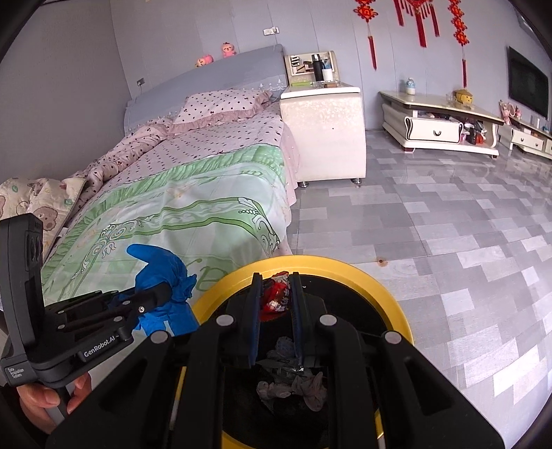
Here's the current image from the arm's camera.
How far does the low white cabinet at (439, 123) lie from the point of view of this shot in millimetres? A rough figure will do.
The depth is 1276 millimeters.
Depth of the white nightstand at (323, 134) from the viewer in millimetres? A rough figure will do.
Approximately 1106 millimeters.
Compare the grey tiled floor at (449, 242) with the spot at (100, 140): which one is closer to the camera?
The grey tiled floor at (449, 242), I think.
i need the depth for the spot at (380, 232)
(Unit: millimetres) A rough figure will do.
Its depth is about 949 millimeters.
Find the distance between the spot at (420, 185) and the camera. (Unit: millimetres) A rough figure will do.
Estimated at 1163 millimeters.
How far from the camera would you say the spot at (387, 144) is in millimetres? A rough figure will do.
1712 millimeters or so.
